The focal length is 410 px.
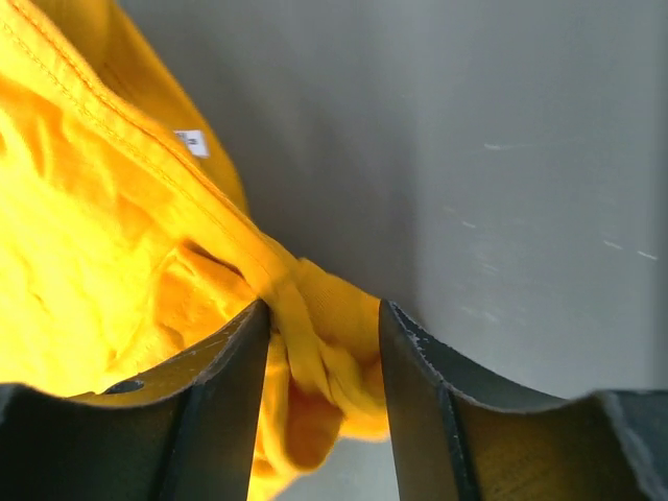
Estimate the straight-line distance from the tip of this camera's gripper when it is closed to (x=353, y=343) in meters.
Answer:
0.02

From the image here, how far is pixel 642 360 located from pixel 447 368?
4.66 inches

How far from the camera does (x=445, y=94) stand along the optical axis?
0.464 feet

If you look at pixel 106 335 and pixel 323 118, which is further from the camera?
pixel 106 335

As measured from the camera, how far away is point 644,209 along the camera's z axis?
14.1 centimetres

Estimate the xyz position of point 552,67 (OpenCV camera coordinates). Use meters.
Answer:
(0.073, -0.062, 0.134)

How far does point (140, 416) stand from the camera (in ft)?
0.16

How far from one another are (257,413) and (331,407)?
3.4 centimetres

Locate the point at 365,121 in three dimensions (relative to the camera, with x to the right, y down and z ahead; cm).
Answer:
(1.2, -4.8, 14.7)

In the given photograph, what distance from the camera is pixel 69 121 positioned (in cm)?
13.1

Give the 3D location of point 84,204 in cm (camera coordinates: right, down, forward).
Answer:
(-8.7, -1.7, 14.1)

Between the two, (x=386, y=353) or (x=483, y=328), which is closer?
(x=386, y=353)

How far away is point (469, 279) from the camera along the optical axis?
15.7 centimetres

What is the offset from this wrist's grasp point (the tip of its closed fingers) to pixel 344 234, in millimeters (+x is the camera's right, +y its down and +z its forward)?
(8, -28, 10)

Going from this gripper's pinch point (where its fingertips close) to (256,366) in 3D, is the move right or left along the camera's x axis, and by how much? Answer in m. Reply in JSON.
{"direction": "left", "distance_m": 0.019}

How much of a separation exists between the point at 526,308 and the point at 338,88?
108mm

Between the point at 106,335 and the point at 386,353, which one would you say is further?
the point at 106,335

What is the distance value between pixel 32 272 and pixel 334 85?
0.14 m

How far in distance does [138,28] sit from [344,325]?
13.3 centimetres

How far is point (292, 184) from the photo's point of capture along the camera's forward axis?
0.516 ft

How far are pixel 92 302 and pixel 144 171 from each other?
6.9 centimetres

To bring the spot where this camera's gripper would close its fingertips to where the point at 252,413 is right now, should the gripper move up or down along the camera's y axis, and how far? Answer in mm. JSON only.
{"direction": "down", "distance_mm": 24}

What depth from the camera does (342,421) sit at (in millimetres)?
147

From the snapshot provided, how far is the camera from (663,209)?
0.14 m

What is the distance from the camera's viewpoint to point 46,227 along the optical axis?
0.15 meters

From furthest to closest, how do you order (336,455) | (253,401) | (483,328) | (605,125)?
(336,455), (483,328), (605,125), (253,401)

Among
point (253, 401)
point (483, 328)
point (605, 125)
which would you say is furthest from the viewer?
point (483, 328)
